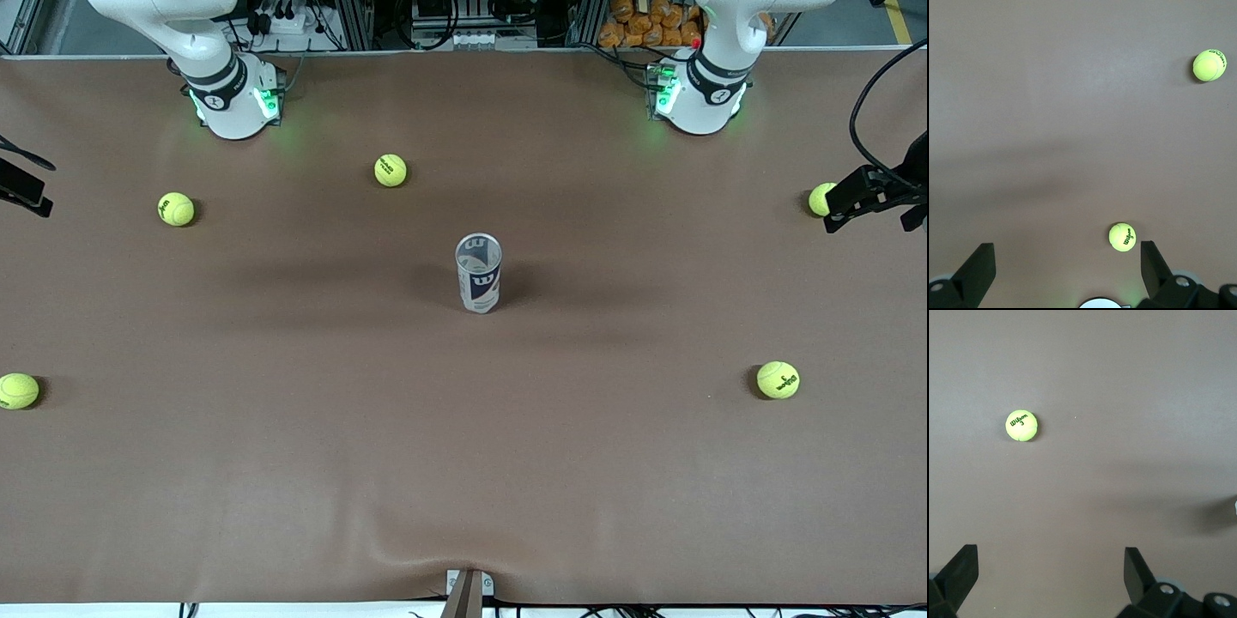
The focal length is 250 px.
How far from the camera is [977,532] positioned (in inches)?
23.41

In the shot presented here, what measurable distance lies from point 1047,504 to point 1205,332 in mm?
535

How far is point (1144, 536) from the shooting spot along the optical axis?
0.62m

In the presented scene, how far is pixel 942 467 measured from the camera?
57.1cm

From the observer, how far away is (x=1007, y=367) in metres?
0.56

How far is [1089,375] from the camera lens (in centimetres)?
57.1

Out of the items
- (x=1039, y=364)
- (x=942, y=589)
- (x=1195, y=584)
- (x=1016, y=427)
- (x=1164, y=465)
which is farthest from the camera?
(x=1195, y=584)

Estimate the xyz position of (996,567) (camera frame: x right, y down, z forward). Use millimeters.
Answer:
(-217, 261, 608)

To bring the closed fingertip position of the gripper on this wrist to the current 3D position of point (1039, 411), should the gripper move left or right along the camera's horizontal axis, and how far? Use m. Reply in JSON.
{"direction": "left", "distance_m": 0.080}

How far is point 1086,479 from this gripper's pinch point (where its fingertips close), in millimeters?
438

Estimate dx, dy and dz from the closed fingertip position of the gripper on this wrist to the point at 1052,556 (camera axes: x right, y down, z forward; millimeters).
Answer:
(-54, 166, 452)

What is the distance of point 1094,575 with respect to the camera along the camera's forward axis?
0.63 m

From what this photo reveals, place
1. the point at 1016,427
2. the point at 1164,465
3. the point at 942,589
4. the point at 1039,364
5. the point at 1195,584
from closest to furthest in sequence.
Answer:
the point at 942,589 < the point at 1016,427 < the point at 1039,364 < the point at 1164,465 < the point at 1195,584

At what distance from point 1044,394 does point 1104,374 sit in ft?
0.47

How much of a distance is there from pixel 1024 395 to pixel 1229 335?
484mm

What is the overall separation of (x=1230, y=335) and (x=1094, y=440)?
386 mm

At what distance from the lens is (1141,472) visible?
1.986ft

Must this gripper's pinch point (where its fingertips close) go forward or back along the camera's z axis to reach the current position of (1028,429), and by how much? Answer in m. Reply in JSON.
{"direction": "forward", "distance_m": 0.360}

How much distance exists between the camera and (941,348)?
54.1 centimetres

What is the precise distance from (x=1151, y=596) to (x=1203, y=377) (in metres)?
0.60

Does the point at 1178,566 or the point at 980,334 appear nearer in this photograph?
the point at 980,334

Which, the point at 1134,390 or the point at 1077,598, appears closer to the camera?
the point at 1134,390

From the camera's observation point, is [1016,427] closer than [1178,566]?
Yes

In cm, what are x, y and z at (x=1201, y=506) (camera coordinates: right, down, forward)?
(28.9, 10.3, 62.5)

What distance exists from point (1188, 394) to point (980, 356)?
1.591 ft

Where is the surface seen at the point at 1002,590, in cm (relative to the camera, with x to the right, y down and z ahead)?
(-20.4, 32.2, 61.6)

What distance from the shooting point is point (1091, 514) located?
609 mm
